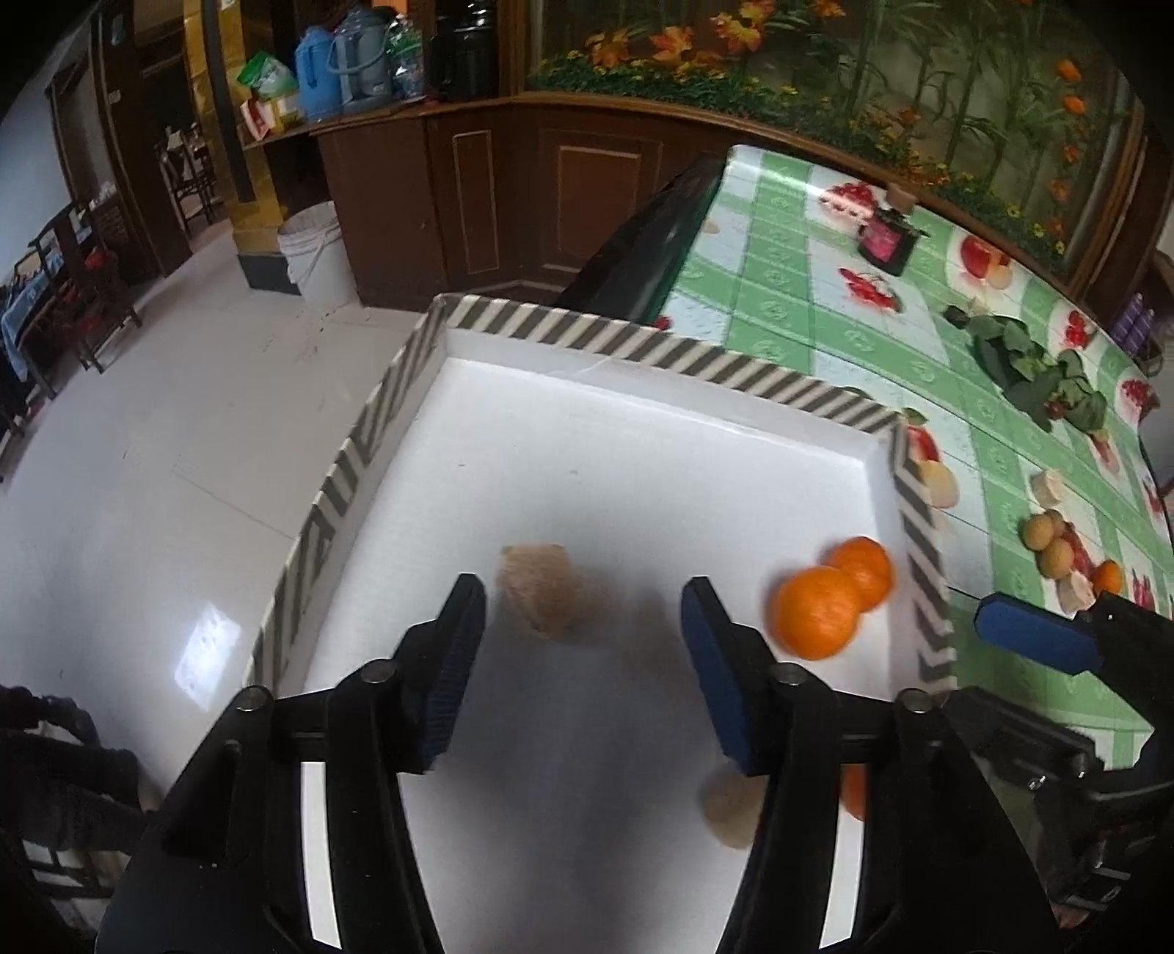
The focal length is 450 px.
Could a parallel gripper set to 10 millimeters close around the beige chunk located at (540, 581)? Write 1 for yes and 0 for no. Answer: 0
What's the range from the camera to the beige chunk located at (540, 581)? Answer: It's 13.5 centimeters away.
